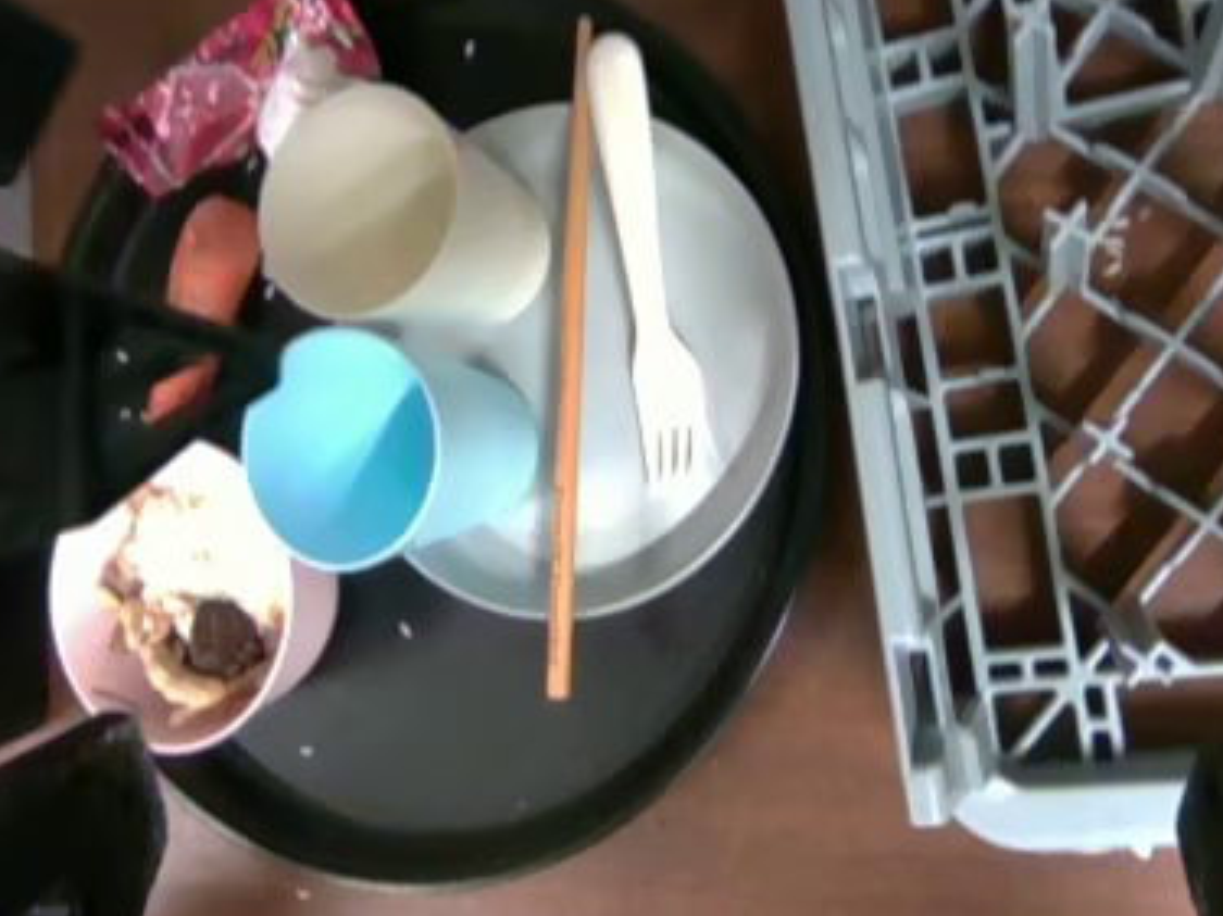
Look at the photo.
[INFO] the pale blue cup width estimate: 9.3 centimetres
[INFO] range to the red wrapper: 46.3 centimetres
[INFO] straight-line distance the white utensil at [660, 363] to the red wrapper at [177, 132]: 24.7 centimetres
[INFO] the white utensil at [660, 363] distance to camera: 38.8 centimetres
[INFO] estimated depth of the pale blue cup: 36.5 centimetres
